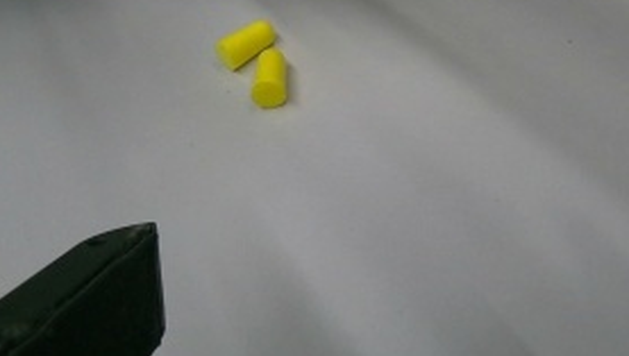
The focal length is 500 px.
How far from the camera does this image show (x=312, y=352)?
12.9cm

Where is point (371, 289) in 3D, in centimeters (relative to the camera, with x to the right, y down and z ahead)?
(1.6, 3.1, 13.7)

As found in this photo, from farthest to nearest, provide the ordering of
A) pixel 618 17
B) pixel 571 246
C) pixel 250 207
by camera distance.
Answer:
1. pixel 618 17
2. pixel 250 207
3. pixel 571 246

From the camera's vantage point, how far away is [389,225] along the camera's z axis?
148mm

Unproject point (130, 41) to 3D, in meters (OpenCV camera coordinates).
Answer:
(-0.082, -0.061, 0.232)

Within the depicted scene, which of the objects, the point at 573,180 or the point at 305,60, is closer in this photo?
the point at 573,180

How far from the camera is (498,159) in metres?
0.155

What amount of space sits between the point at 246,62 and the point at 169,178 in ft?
0.199

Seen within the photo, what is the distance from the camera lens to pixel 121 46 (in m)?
0.232

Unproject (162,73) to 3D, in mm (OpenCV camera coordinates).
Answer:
(-63, -43, 214)

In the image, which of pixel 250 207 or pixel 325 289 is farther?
pixel 250 207

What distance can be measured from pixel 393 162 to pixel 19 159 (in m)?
0.144

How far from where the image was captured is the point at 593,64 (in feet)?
0.560

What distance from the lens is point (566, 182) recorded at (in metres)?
0.145

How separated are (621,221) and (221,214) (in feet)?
0.396

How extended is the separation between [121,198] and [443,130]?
11.3 centimetres

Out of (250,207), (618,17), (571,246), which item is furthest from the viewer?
(618,17)

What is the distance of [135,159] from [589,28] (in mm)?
177

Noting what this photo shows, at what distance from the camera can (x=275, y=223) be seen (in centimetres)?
15.7

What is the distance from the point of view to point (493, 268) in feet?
0.436

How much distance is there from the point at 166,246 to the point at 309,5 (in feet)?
0.411

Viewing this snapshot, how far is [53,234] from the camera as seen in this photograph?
17.2 cm

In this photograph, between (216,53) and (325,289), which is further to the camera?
(216,53)
